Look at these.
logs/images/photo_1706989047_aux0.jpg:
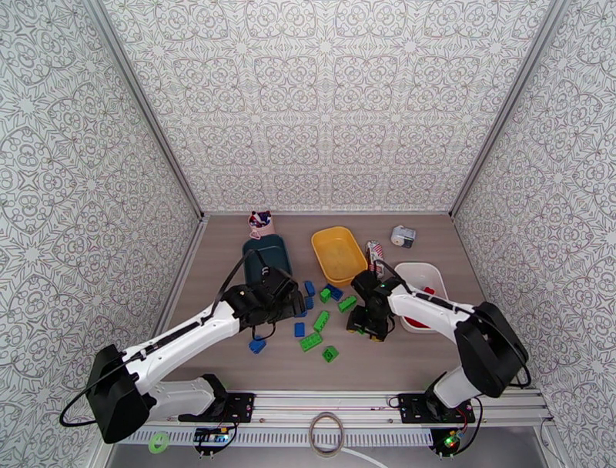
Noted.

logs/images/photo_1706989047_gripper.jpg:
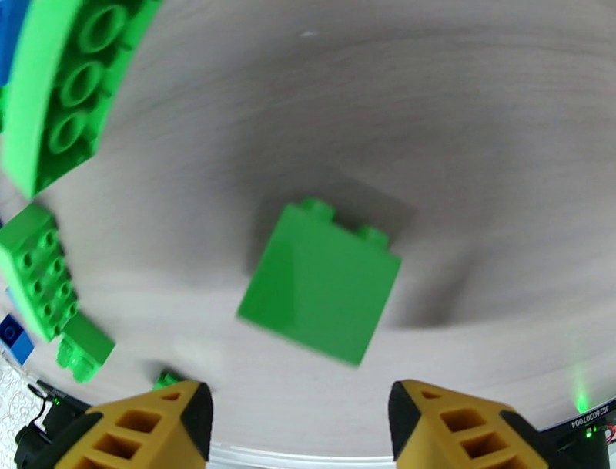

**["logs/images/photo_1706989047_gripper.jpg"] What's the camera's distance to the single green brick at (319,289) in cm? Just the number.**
7.1

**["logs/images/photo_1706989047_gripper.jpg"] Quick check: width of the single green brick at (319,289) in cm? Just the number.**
3.1

